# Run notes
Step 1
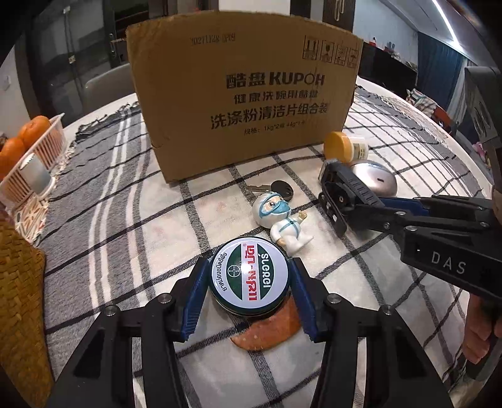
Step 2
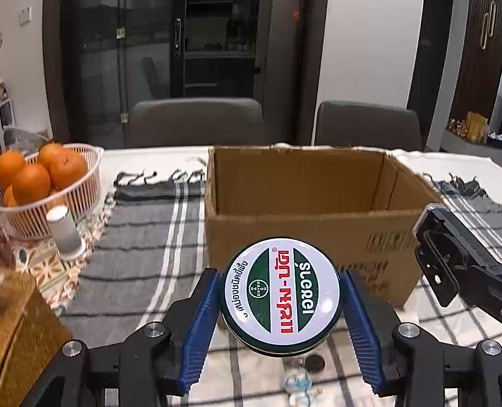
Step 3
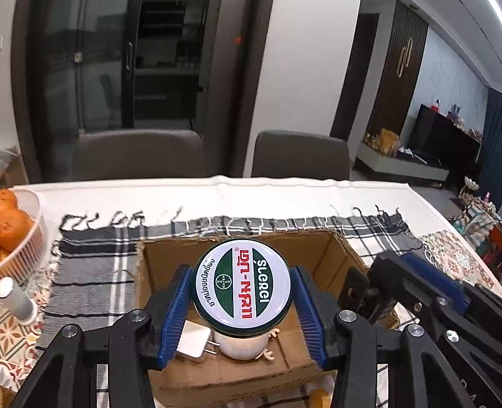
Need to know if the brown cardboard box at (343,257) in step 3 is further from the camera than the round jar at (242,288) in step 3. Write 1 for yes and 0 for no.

1

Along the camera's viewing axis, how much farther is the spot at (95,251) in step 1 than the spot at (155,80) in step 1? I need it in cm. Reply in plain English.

Close to 3.6 cm.

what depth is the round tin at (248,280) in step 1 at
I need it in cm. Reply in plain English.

I'd say 10.2 cm.

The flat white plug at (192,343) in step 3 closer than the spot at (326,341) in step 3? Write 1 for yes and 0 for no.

0

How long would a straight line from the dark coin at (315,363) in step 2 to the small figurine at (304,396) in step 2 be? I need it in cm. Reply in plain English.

Roughly 4.9 cm in a straight line.

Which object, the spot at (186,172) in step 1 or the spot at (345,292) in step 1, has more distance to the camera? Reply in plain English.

I think the spot at (186,172) in step 1.

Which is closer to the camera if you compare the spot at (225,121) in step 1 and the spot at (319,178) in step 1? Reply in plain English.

That's the spot at (225,121) in step 1.

